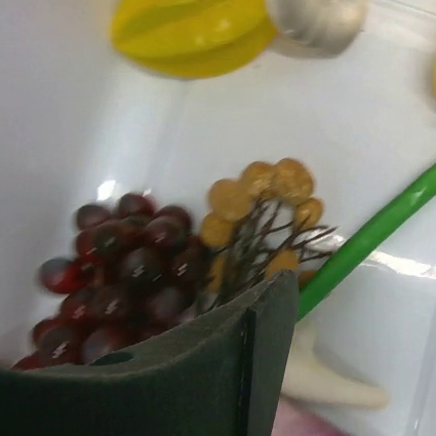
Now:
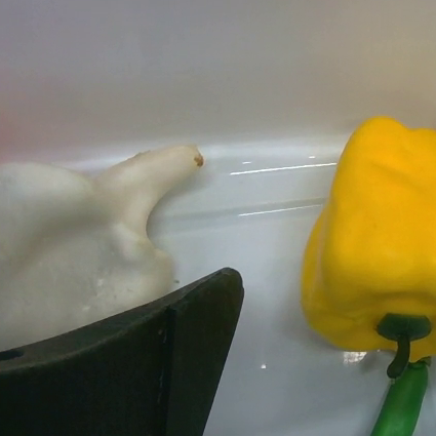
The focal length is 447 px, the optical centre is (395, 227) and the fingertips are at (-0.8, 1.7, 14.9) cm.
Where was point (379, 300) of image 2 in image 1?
out of view
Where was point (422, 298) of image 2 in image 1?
out of view
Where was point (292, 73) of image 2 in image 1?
out of view
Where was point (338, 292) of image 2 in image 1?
out of view
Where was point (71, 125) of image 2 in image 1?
out of view
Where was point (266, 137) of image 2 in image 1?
out of view
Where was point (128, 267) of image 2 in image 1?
[350, 0]
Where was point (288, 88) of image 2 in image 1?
out of view
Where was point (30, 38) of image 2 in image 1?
out of view
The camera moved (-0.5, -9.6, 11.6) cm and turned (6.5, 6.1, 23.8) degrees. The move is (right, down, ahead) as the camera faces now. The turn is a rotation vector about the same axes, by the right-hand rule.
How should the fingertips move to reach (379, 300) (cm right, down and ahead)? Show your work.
In image 1: out of view, so can't triangulate
Depth by eye ≈ 14.7 cm
Right of the camera = (x - centre x) × depth / focal length = (379 - 395) × 14.7 / 447 = -0.5 cm
Down from the camera = (y - centre y) × depth / focal length = (300 - 227) × 14.7 / 447 = 2.4 cm
From the fingertips = (right, down, depth) - fingertips = (-0.5, 2.4, 14.7) - (-0.8, 1.7, 14.9) = (0.3, 0.7, -0.2) cm
Between the fingers? yes
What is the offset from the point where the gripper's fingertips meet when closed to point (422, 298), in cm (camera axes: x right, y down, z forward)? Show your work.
In image 1: out of view, so can't triangulate
Depth by eye ≈ 14.8 cm
Right of the camera = (x - centre x) × depth / focal length = (422 - 395) × 14.8 / 447 = 0.9 cm
Down from the camera = (y - centre y) × depth / focal length = (298 - 227) × 14.8 / 447 = 2.4 cm
From the fingertips = (right, down, depth) - fingertips = (0.9, 2.4, 14.8) - (-0.8, 1.7, 14.9) = (1.7, 0.7, -0.1) cm
Between the fingers? yes
